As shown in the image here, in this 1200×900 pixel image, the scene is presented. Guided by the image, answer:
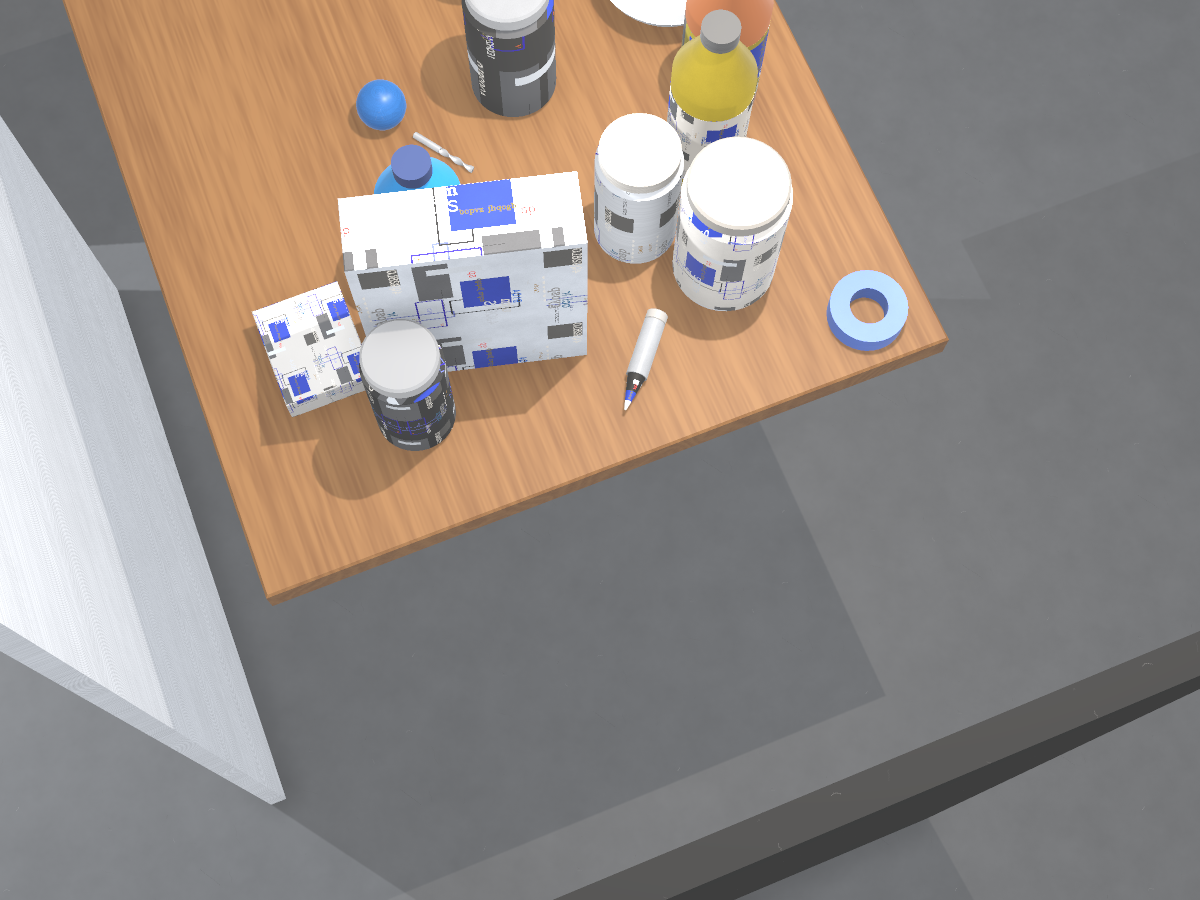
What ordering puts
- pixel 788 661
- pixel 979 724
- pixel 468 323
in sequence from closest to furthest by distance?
1. pixel 979 724
2. pixel 468 323
3. pixel 788 661

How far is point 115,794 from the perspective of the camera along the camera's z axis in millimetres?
1994

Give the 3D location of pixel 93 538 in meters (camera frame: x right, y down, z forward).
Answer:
(-0.458, 0.080, 1.410)

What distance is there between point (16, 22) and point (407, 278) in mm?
1550

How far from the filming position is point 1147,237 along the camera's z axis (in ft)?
7.431

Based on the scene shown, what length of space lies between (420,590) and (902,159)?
94.8 cm

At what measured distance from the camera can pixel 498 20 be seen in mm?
1228

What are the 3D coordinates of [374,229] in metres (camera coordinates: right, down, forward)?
(-0.159, -0.155, 1.097)

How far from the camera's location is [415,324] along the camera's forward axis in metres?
1.156

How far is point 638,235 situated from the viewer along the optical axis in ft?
4.145

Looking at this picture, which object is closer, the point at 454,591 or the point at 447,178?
the point at 447,178

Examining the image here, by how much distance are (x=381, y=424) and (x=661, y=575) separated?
0.924m

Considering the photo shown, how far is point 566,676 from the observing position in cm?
204.9

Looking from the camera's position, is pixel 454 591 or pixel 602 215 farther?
pixel 454 591

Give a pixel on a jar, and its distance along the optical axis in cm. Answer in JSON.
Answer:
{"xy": [407, 384], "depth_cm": 114.1}

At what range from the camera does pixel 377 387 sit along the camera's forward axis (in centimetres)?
114.1

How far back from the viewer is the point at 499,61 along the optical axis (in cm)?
127.6

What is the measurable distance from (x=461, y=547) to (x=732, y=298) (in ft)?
3.004
